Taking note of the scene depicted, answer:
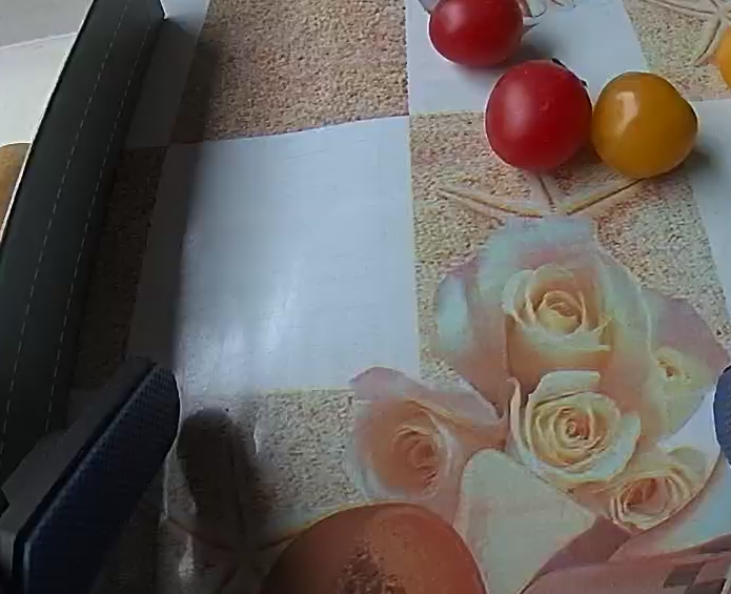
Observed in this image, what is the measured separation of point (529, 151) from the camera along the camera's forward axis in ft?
0.425

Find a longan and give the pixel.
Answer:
[1, 192]

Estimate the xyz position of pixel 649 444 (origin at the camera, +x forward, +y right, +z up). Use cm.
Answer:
(11.0, 5.1, -2.9)

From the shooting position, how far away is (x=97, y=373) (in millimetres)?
134

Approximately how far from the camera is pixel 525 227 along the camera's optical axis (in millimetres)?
134

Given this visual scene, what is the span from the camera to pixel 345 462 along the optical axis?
118 mm

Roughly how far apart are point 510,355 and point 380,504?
0.037 m

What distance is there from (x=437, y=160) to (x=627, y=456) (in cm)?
7.7

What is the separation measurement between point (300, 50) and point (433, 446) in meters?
0.114

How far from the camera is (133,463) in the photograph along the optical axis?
101 mm

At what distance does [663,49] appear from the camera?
152 mm

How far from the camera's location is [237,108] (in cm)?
16.3

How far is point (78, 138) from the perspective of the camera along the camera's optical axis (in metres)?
0.137

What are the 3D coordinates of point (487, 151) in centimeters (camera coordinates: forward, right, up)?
(14.4, 2.8, 3.3)

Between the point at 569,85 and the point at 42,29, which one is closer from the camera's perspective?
the point at 569,85

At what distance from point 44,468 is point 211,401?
4.7cm

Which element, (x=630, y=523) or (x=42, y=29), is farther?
(x=42, y=29)

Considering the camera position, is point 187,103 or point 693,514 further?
point 187,103

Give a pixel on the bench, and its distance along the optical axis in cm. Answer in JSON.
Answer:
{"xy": [270, 217], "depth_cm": 14.5}
